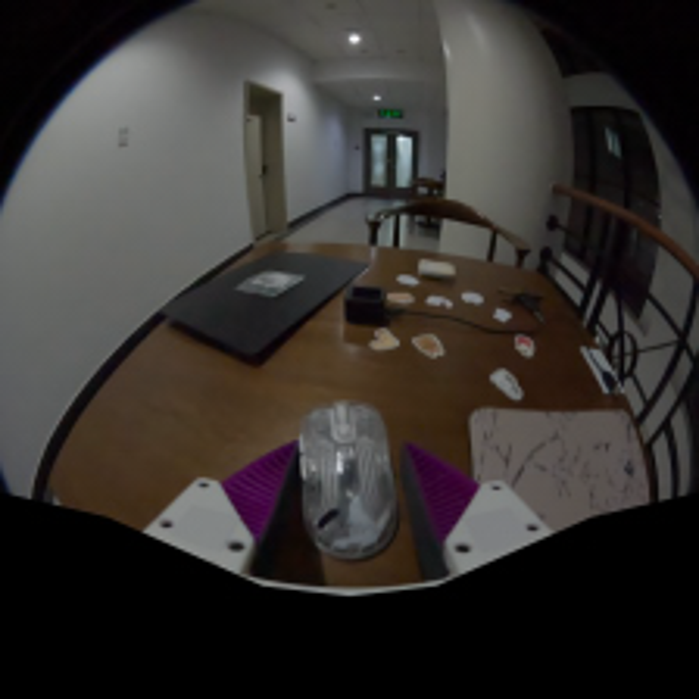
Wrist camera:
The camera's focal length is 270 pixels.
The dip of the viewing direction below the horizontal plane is 38°.
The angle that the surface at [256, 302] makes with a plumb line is 88°.
